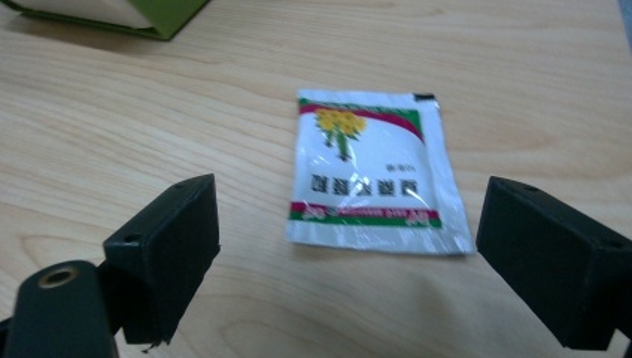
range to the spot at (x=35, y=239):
5 in
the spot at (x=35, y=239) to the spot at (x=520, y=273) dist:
7 in
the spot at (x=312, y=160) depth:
5 in
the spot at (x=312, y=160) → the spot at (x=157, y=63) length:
5 in
